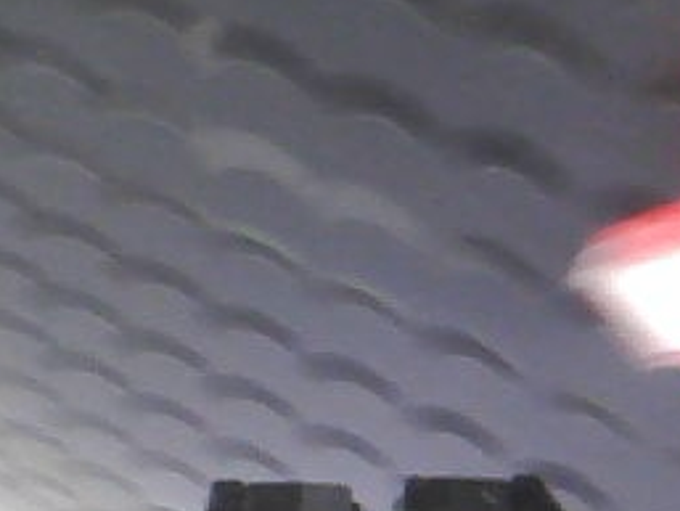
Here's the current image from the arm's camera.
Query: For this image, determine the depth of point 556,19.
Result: 14.2 centimeters
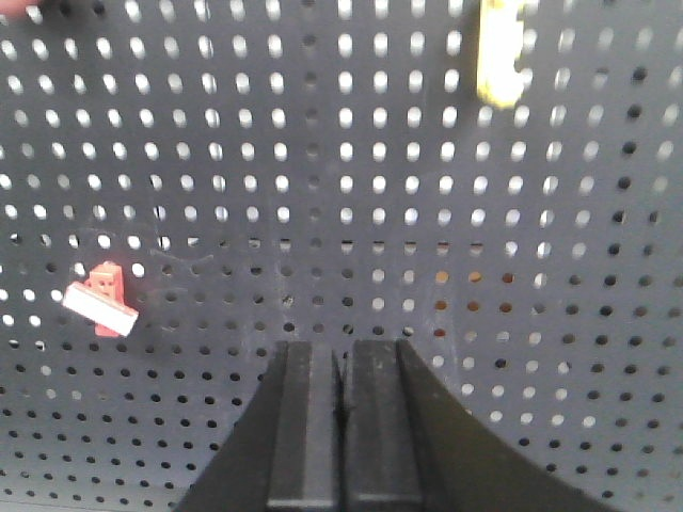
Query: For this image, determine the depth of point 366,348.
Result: 10.6 centimeters
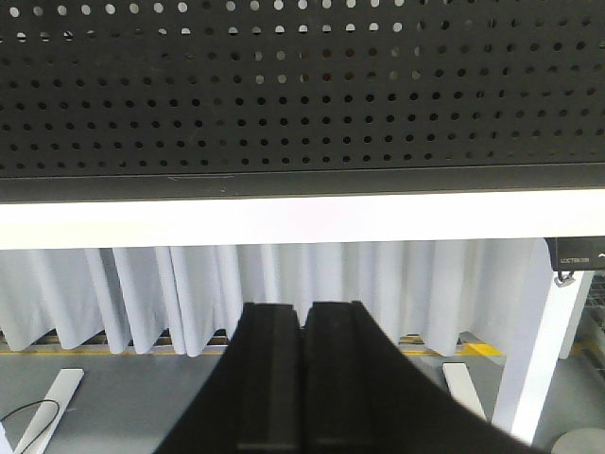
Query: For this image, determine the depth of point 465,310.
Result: 135.0 centimeters
